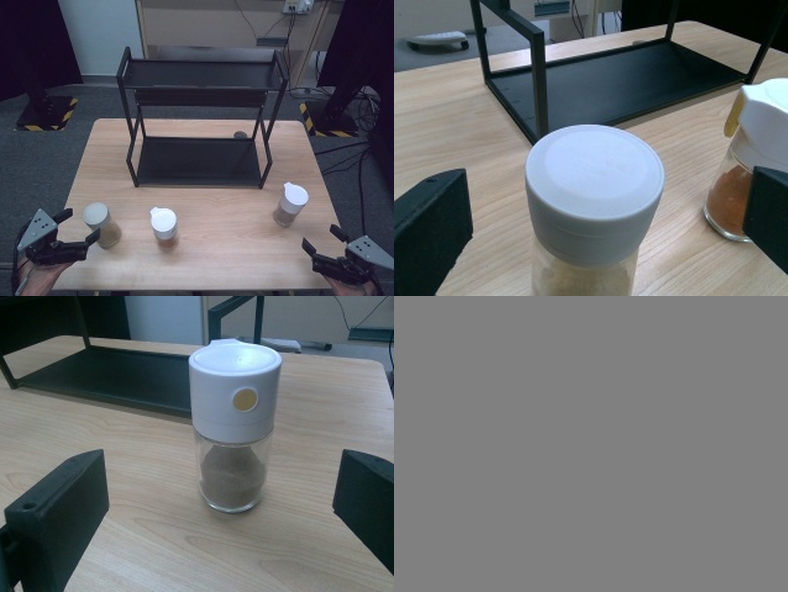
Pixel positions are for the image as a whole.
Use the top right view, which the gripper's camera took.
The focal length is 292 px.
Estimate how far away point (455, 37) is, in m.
2.060
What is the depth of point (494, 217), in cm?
29.5
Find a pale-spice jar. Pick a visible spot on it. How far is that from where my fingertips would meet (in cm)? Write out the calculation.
Where the fingertips would meet: at (601, 180), depth ≈ 11.4 cm
Pale-spice jar: at (594, 221), depth ≈ 12.0 cm
Forward = object depth - fingertip depth = 12.0 - 11.4 = 0.6 cm
Right of the fingertips ≈ -0.2 cm
Down from the fingertips ≈ 1.7 cm
Total distance = √(forward² + right² + down²) = √(0.6² + (-0.2)² + 1.7²) = 1.8 cm
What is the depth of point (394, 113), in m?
0.435
